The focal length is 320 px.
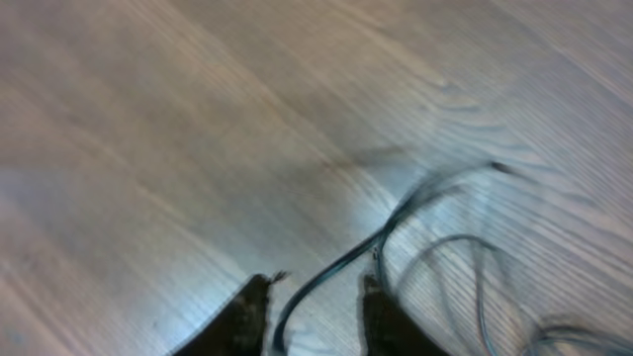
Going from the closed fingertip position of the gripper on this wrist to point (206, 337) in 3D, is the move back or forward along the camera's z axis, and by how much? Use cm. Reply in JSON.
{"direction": "back", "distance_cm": 3.5}

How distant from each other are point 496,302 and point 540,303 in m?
0.04

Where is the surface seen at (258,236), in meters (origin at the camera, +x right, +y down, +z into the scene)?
(-0.062, 0.061, 0.336)

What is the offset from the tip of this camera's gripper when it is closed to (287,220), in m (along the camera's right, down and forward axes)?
(-0.031, 0.009, 0.239)

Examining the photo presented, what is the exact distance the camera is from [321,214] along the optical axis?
1.087 ft

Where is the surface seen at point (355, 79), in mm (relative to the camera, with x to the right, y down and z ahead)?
(39, -101, 329)

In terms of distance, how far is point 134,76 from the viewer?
348 millimetres

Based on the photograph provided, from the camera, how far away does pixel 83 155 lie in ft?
1.15

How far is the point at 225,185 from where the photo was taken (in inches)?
13.36

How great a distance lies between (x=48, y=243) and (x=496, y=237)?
0.48m

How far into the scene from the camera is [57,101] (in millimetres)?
354

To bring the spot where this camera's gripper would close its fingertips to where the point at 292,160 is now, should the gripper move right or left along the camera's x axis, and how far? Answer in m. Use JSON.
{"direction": "left", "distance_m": 0.025}

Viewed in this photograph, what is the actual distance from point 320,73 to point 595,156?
283 millimetres

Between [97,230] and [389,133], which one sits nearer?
[389,133]

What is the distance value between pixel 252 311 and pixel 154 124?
0.33m

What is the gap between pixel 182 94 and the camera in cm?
34.3

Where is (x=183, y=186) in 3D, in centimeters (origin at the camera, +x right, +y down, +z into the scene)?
(-14.3, 0.8, 34.3)

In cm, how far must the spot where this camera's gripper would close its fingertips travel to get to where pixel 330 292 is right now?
25.0

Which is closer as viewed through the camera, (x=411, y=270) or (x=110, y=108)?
(x=411, y=270)

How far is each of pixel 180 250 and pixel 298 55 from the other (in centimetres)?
24.1

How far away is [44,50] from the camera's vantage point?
35.6cm

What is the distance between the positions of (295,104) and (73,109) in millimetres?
248

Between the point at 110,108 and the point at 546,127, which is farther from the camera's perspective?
the point at 110,108

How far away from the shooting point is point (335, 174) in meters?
0.33

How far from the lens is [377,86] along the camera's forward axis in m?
0.33
